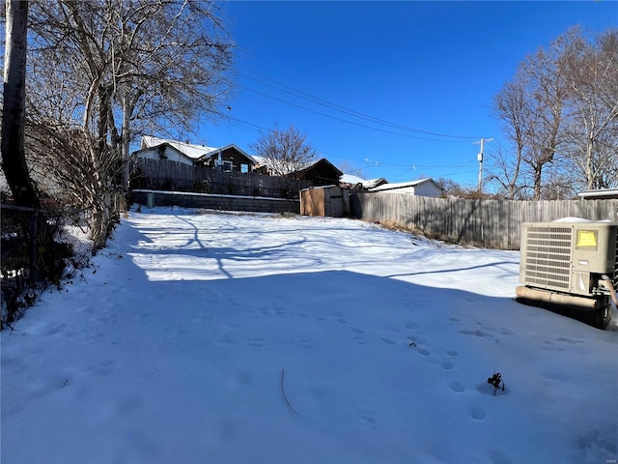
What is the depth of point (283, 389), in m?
1.916
